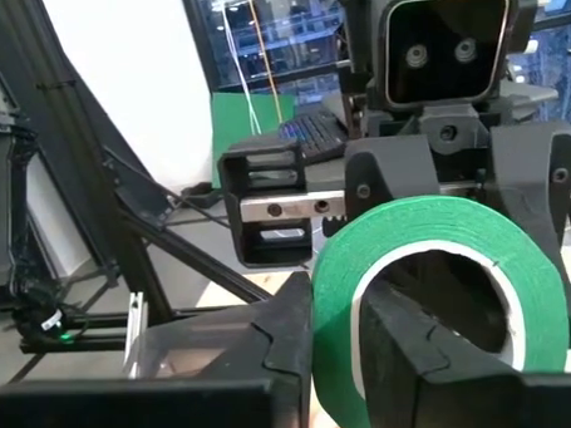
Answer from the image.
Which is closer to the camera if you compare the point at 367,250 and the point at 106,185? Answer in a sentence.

It looks like the point at 367,250 is nearer.

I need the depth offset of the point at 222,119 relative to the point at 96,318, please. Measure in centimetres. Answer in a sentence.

That's about 273.1cm.

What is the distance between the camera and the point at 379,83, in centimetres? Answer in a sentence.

The camera is 16.7cm from the point at 379,83.

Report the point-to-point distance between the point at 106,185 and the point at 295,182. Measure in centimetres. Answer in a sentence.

It's about 40.1cm.

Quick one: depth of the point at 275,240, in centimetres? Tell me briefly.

Somewhere near 18.9cm.

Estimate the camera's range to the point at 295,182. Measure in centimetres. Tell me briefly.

Roughly 17.6cm from the viewpoint.

